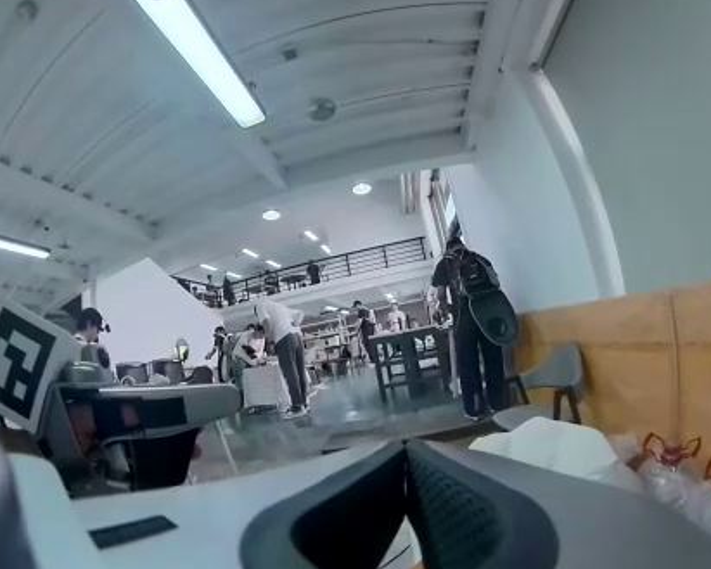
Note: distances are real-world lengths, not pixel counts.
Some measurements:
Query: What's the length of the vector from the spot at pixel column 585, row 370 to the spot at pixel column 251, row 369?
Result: Around 3.66 m, point to point.
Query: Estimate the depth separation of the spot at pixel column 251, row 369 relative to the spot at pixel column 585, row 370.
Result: I'd say 2.35 m.
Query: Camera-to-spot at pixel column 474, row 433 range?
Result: Its depth is about 1.78 m.
